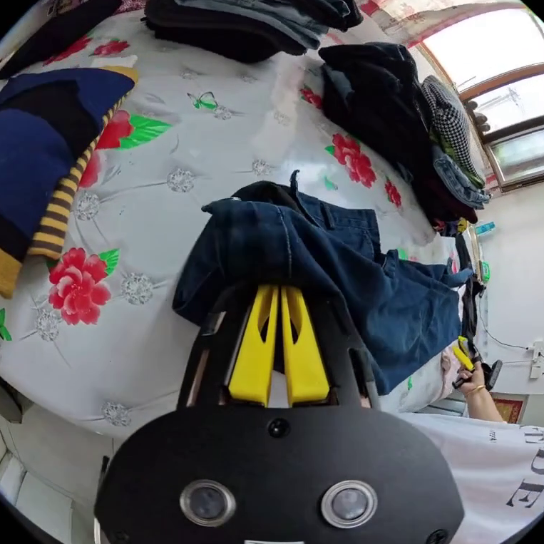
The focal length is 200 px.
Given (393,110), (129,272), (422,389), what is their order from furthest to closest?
1. (422,389)
2. (393,110)
3. (129,272)

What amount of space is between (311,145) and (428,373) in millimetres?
745

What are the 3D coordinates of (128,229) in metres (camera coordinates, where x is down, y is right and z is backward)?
(-0.044, -0.154, -0.183)

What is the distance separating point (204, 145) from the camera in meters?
0.232

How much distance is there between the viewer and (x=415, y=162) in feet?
1.427

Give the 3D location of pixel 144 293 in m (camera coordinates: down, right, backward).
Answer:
(0.022, -0.133, -0.186)

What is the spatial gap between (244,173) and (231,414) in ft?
0.899

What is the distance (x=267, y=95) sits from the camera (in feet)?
0.969

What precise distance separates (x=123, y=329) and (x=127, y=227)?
107mm

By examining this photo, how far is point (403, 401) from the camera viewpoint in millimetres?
408

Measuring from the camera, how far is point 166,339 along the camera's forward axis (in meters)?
0.191

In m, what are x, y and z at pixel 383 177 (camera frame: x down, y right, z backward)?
(-0.254, 0.295, -0.447)

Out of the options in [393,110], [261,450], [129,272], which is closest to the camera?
[261,450]

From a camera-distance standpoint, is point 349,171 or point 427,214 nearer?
point 349,171

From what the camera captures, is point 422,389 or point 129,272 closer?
point 129,272

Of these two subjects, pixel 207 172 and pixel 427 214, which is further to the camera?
pixel 427 214

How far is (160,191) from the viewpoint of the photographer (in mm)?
202

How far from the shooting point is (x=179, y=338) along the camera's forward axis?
19.7cm

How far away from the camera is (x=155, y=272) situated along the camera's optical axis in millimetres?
194

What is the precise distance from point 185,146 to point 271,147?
13.3 centimetres

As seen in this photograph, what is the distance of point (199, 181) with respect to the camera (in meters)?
0.226

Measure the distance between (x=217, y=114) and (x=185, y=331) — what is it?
0.304 m

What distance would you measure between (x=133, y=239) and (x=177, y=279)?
0.065 metres
